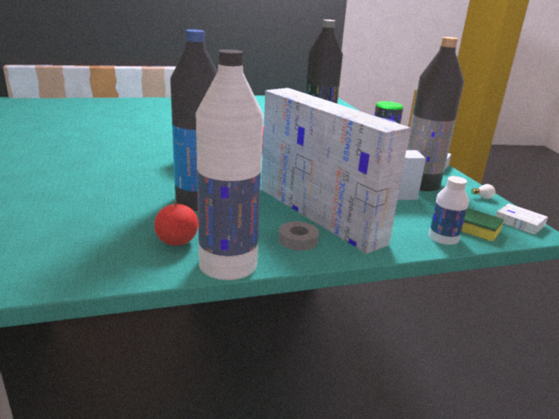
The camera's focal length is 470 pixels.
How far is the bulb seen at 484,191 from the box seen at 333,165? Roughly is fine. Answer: 16in.
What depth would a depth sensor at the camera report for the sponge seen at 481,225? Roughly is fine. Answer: 33in.
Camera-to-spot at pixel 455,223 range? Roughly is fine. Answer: 31in.
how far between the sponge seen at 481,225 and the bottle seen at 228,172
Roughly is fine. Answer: 19in.
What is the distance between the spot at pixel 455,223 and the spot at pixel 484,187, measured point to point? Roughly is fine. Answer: 10in.
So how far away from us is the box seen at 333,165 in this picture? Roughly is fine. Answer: 31in.
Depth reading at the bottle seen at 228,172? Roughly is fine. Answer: 24in.
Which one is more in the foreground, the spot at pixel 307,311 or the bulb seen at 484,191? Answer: The bulb seen at 484,191.
